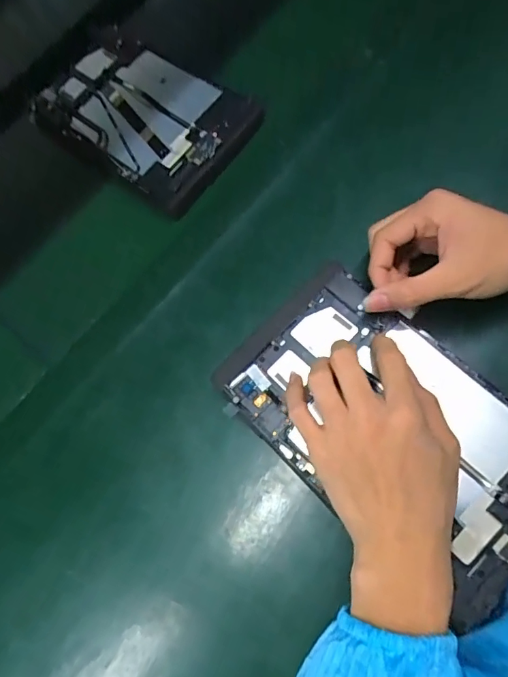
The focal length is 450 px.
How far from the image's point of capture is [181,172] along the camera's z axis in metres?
0.465

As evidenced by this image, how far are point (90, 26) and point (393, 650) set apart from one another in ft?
2.188

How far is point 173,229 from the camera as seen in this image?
459 mm

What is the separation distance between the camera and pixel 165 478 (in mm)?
395

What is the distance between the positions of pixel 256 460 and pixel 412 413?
14.7 centimetres

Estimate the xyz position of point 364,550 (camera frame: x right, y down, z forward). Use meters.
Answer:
(0.071, 0.136, 0.287)

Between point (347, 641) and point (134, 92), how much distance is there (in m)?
0.550

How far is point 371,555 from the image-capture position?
11.19 inches

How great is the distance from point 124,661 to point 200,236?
37.2cm

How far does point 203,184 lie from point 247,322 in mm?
155

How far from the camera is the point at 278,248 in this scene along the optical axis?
446mm

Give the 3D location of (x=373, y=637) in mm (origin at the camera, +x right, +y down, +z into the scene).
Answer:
(71, 177, 266)

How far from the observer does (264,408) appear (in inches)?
14.53

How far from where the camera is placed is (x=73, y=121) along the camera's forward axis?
51.0 cm

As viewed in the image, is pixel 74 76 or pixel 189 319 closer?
pixel 189 319

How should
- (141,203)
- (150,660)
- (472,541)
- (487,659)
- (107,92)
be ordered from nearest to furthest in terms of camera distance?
(487,659) → (472,541) → (150,660) → (141,203) → (107,92)

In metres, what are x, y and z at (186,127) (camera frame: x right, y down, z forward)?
(-0.072, -0.225, 0.479)

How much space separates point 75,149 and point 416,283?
0.389 m

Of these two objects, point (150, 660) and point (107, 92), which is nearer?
point (150, 660)

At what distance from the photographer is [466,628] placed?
11.88 inches

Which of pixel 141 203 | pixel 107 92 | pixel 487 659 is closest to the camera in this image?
pixel 487 659

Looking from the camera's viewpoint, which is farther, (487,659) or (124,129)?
(124,129)

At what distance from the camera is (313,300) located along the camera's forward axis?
39.2 cm
